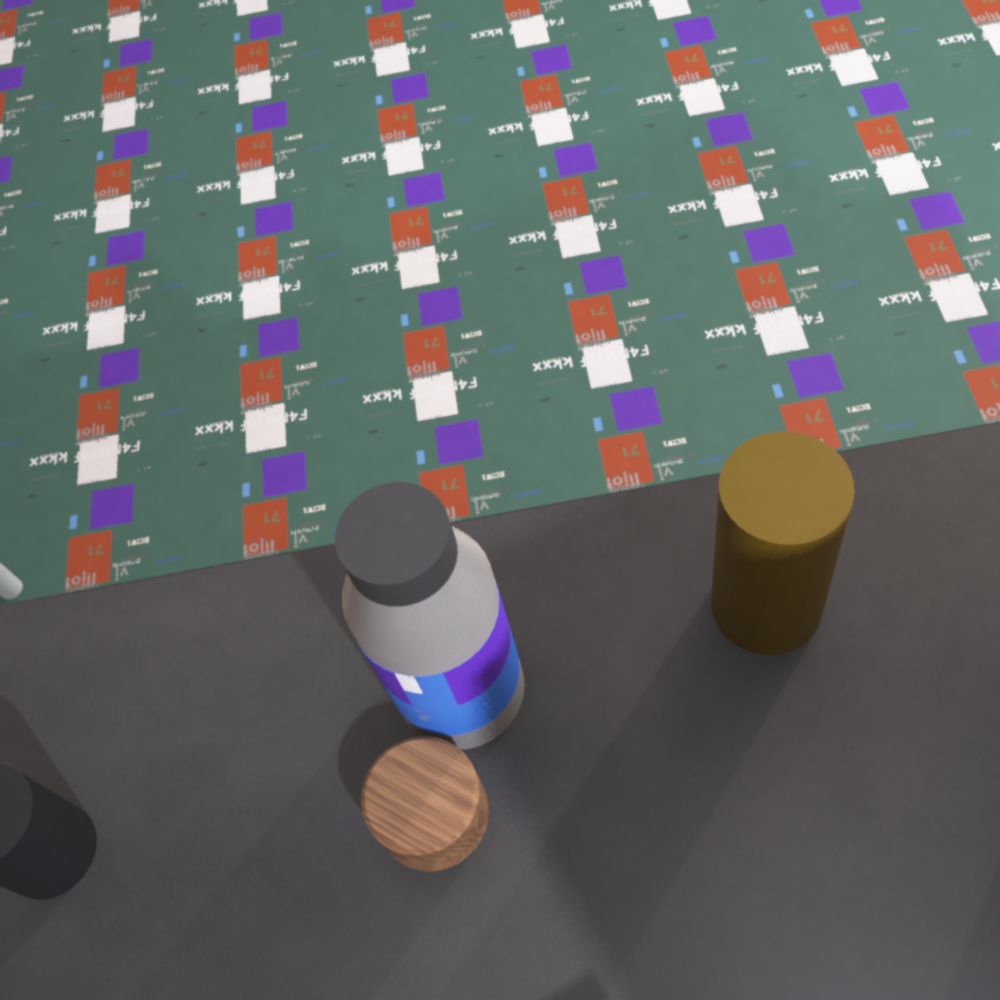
Prompt: Please tell me the depth of the cylinder at pixel (425, 803) as seen from the camera. In inches, please. Answer in a sentence.
Response: From the lens, the cylinder at pixel (425, 803) is about 13.4 in away.

Prompt: What's the depth of point (375, 797) in this frame? In inches, please. Answer in a sentence.
Response: The distance from the camera to point (375, 797) is 13.6 in.

Prompt: Tell me the distance between the cylinder at pixel (425, 803) and the bottle at pixel (428, 615). In inches, please. Answer in a sentence.
Response: In the real scene, the cylinder at pixel (425, 803) and the bottle at pixel (428, 615) are separated by 2.9 in, point to point.

Prompt: Compute the depth of point (396, 934) in camera coordinates. In inches, please. Answer in a sentence.
Response: In this image, the depth of point (396, 934) is roughly 13.7 in.

Prompt: Which sits in front relative to the camera, the bottle at pixel (428, 615) or point (795, 673)? Answer in a sentence.
Response: Of the bottle at pixel (428, 615) and point (795, 673), the shallower in depth is the bottle at pixel (428, 615).

Prompt: Are the camera and point (731, 673) separated by more than 6 in? (Y/N)
Response: Y.

